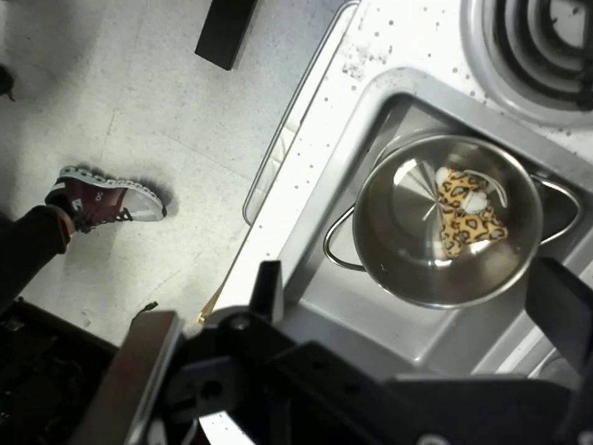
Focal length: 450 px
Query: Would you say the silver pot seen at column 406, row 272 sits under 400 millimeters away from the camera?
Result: Yes.
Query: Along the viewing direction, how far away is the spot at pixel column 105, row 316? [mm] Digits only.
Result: 1205
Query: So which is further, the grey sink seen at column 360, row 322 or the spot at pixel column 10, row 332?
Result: spot at pixel column 10, row 332
